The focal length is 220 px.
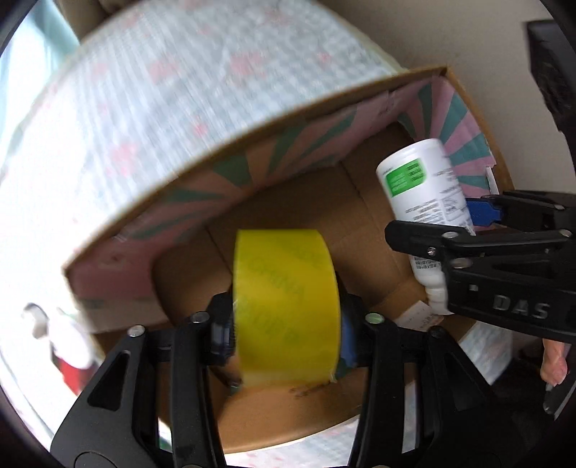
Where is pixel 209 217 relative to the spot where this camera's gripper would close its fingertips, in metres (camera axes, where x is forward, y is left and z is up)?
(0.046, 0.064, 0.039)

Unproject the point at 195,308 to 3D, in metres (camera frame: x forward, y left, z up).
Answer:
(0.191, 0.090, -0.084)

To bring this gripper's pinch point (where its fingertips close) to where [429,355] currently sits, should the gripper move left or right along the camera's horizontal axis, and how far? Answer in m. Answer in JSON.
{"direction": "right", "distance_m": 0.055}

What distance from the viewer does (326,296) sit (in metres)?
0.089

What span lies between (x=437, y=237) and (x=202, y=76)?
0.967ft

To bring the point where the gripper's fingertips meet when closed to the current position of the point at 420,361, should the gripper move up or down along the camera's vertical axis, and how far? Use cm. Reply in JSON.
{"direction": "down", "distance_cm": 2.2}

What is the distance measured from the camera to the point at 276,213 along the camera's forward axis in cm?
19.6

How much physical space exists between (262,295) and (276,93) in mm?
219

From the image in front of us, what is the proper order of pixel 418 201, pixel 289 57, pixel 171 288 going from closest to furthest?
pixel 418 201 → pixel 171 288 → pixel 289 57

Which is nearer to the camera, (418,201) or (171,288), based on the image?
(418,201)

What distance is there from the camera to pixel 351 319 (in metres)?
0.083

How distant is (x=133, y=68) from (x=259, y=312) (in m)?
0.366

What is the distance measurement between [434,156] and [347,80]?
6.52 inches

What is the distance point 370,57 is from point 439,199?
0.232 meters

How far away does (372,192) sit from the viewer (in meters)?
0.201

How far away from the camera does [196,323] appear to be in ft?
0.251

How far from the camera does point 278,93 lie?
0.219 metres

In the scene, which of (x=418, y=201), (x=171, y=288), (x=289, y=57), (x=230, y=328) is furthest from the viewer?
(x=289, y=57)

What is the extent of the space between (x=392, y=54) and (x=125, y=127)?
50.1cm

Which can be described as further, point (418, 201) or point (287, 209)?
point (287, 209)

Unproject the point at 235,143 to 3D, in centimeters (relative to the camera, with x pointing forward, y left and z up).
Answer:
(10.7, 2.7, 4.1)

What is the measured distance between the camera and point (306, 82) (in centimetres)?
22.1

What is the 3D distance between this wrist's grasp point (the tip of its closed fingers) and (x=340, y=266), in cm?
8.5

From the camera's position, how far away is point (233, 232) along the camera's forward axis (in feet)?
0.629

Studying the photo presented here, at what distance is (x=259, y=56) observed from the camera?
22.3 cm

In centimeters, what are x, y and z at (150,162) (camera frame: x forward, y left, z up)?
(20.9, 15.5, 6.7)
